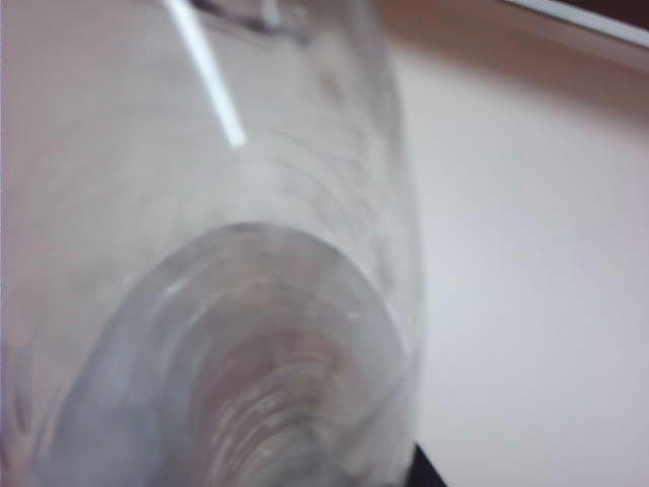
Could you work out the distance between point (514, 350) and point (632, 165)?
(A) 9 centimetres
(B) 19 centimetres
B
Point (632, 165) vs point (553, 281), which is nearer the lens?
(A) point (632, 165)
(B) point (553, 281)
B
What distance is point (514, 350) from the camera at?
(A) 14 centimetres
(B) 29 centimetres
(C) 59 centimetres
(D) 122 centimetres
B
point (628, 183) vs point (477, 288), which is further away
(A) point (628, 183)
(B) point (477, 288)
A
